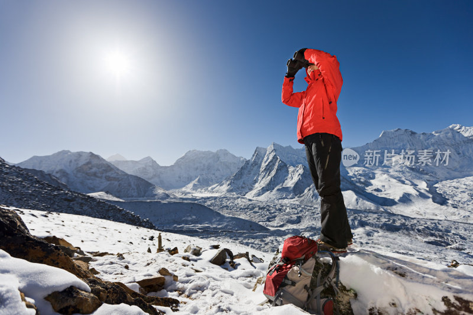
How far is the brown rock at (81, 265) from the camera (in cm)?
328.1
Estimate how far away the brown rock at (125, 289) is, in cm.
299.8
